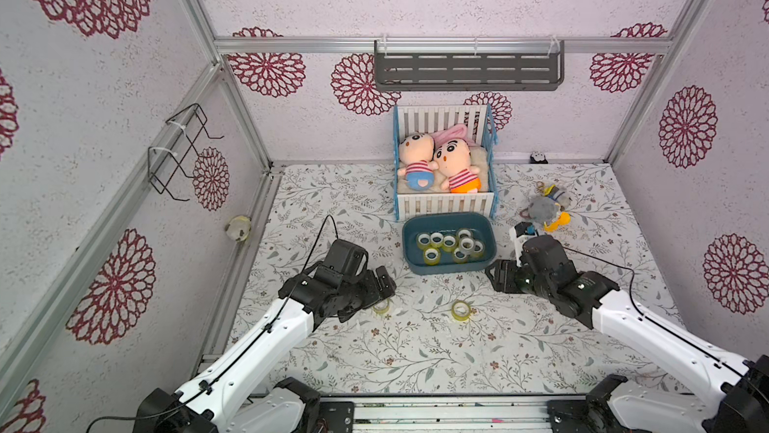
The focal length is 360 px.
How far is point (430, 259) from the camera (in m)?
0.988
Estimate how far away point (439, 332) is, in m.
0.880
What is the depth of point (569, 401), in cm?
80.6
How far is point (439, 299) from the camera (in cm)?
93.2
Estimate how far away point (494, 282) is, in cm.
75.8
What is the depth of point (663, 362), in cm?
49.4
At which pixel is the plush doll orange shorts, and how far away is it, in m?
(453, 160), 1.041 m
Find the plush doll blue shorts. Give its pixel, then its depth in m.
(417, 154), 1.082 m
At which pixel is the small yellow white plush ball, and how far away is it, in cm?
(239, 227), 104.7 cm
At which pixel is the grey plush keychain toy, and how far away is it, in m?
(541, 208), 1.036 m
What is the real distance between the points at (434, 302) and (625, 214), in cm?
65.2
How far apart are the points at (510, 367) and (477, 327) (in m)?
0.111
